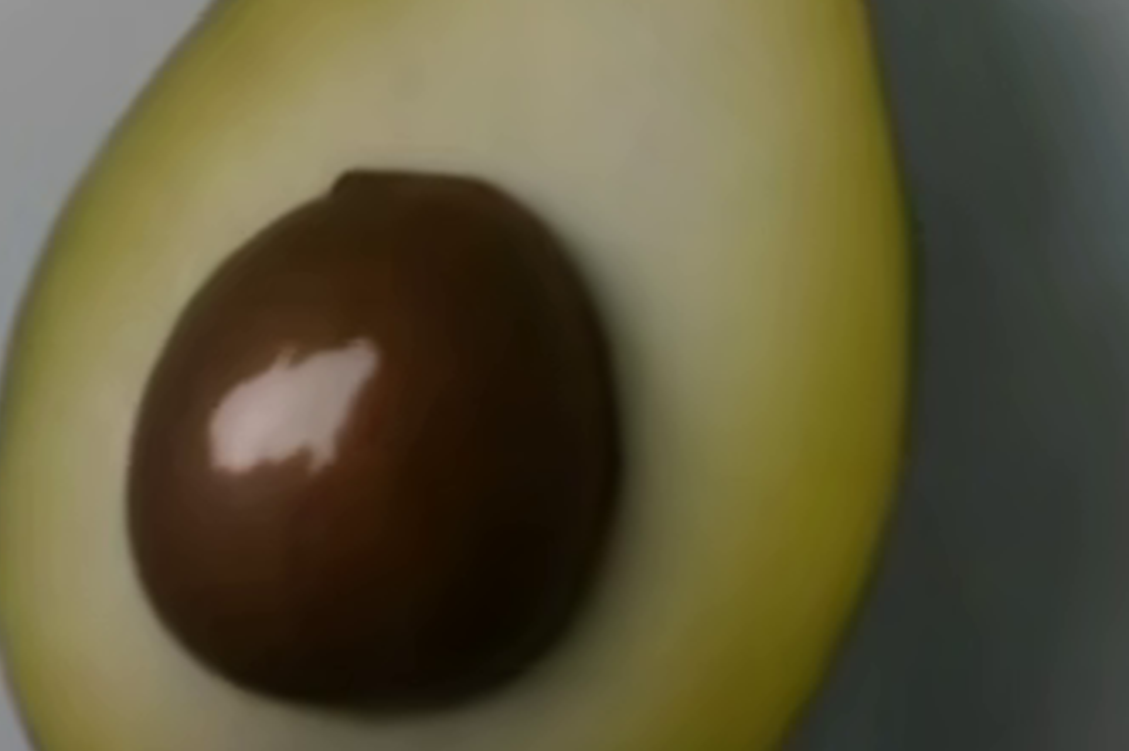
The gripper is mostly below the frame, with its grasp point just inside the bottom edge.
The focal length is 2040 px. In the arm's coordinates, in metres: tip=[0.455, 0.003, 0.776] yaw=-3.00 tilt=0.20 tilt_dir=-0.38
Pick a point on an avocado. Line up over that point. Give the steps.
Avocado: pixel (453, 389)
Where the gripper would land: (454, 615)
Error right in the image ≈ -0.001 m
Error up in the image ≈ 0.014 m
Image right, in the arm's axes = (cos(yaw), sin(yaw)) = (cos(-3.00), sin(-3.00)) = (-0.990, -0.141)
Image up, in the arm's axes = (-sin(yaw), cos(yaw)) = (0.141, -0.990)
Move = error right * image right + error up * image up = -0.001 * (-0.990, -0.141) + 0.014 * (0.141, -0.990) = (0.003, -0.014) m
Goal = tip + move = (0.455, 0.003) + (0.003, -0.014) = (0.458, -0.011) m
Length of the move = sqrt(0.003^2 + (-0.014)^2) = 0.014 m
Lined up before moving (within 0.02 m)? 0.014 < 0.02, so yes
